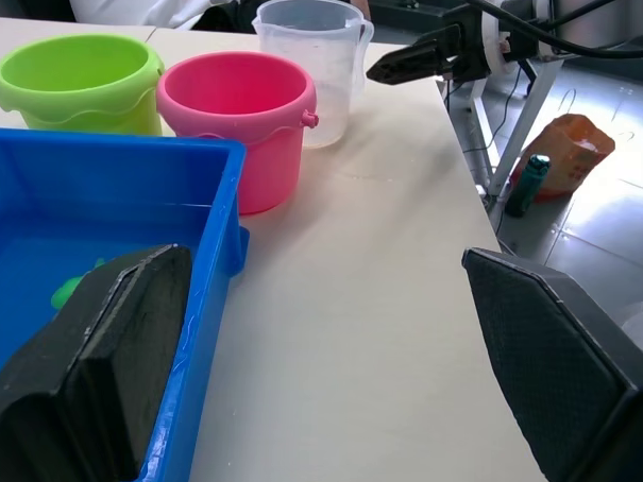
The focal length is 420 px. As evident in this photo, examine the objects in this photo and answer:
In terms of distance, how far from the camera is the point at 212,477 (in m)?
0.197

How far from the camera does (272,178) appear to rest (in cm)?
30.4

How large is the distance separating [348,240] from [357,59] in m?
0.174

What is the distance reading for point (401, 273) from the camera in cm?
30.2

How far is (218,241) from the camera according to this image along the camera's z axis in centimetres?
20.0

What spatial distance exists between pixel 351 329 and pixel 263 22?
0.872 ft

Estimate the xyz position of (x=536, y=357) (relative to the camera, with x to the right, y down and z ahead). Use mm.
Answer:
(36, 20, 71)

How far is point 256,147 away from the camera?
10.81 inches

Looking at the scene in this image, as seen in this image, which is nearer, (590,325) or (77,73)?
(590,325)

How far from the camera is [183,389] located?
0.149 meters

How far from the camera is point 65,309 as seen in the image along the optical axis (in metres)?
0.061

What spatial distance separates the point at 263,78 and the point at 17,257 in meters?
0.225

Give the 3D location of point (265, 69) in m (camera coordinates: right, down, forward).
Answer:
(-0.047, -0.142, 0.343)

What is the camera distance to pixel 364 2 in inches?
34.84

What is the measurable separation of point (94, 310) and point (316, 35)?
32.8 cm

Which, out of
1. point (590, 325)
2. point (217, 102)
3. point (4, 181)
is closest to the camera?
point (590, 325)

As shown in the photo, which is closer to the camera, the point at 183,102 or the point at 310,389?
the point at 310,389

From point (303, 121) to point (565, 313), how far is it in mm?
246

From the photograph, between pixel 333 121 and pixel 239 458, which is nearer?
pixel 239 458

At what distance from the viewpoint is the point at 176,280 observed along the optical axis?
0.287ft

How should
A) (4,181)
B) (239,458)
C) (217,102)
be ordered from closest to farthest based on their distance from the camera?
(239,458) < (4,181) < (217,102)

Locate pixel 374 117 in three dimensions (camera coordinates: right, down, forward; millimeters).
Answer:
(59, -138, 464)

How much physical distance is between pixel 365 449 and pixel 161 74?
0.296m
